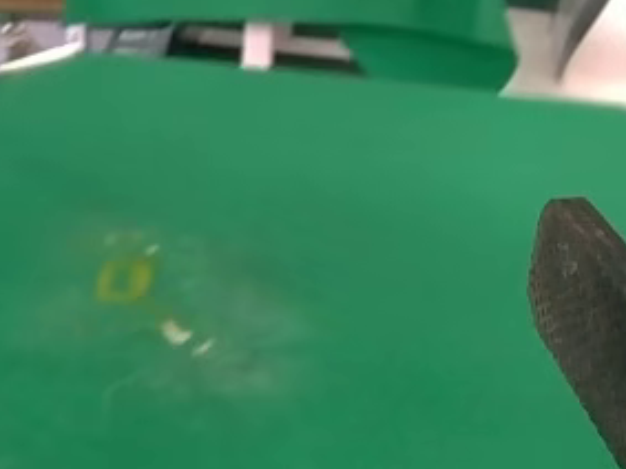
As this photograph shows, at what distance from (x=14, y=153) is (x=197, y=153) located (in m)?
0.135

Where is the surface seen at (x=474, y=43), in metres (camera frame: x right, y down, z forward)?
(0.230, -0.281, 1.442)

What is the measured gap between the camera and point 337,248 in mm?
644

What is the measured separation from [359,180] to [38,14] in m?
1.327

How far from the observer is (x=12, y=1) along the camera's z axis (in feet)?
6.002

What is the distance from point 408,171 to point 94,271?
0.254m

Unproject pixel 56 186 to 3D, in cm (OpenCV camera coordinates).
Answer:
(-18.0, -3.3, 65.5)

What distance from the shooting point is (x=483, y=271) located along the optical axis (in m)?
0.650

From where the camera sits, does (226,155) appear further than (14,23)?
No

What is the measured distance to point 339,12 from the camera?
1.486 meters

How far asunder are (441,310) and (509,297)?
0.049m

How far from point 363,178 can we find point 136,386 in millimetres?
260

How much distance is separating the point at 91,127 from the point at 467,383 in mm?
337

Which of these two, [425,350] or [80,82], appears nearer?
[425,350]

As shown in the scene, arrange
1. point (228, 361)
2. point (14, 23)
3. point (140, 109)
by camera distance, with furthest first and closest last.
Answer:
point (14, 23) → point (140, 109) → point (228, 361)

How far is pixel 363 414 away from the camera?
537mm

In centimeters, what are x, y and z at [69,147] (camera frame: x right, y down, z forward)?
(-18.0, -6.5, 69.2)

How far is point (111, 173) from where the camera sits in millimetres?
673

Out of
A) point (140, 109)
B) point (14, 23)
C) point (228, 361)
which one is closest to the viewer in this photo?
point (228, 361)

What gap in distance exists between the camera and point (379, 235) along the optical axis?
66.1 cm

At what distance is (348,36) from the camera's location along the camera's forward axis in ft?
4.985

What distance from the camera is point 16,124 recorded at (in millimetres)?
707
